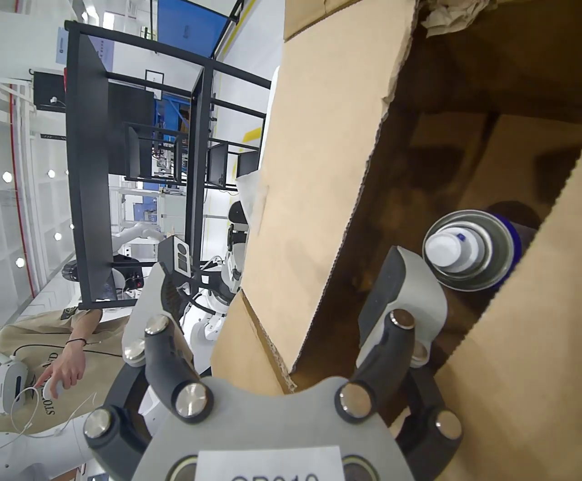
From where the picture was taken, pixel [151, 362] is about 7.0 centimeters away.
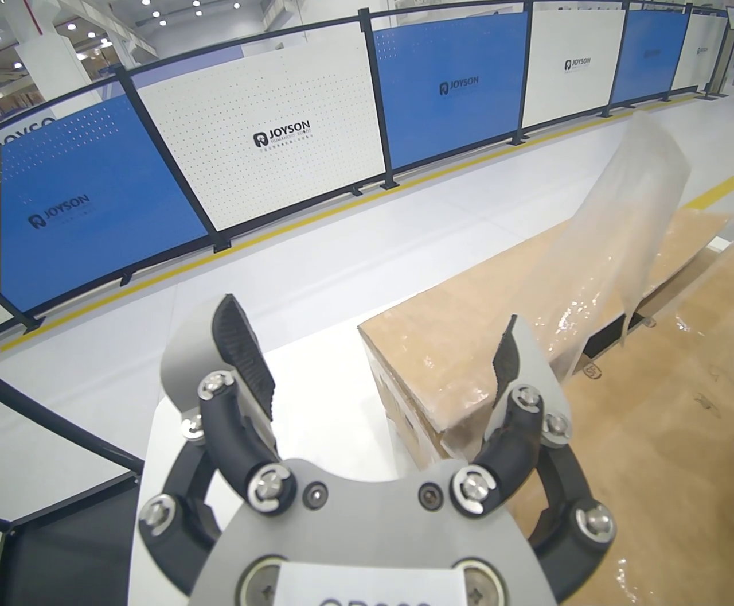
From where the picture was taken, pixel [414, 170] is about 260.3 centimeters away.
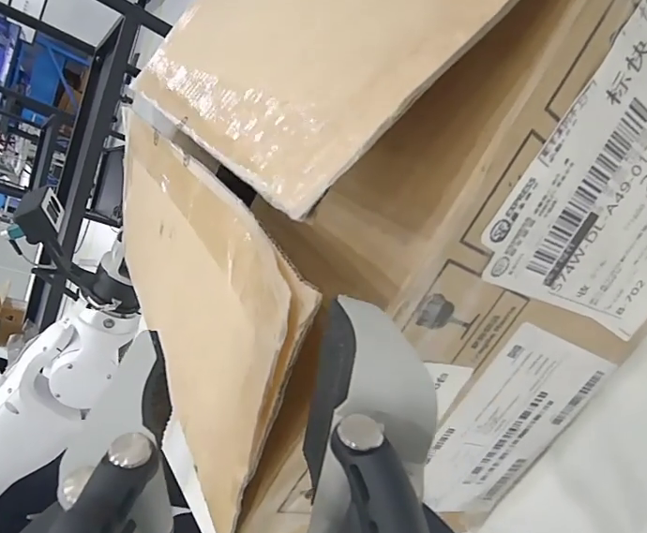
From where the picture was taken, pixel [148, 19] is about 85.1 centimeters away.
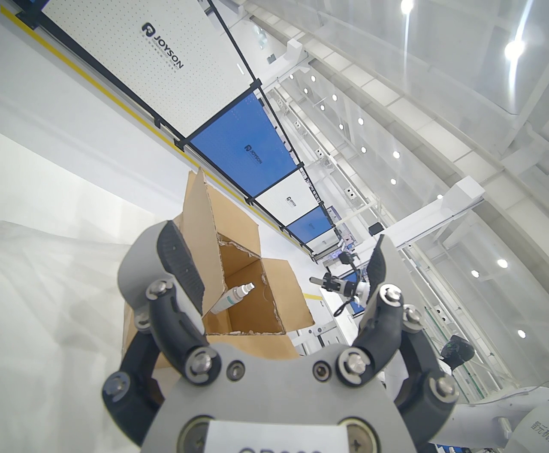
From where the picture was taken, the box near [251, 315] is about 54.1 centimeters away.
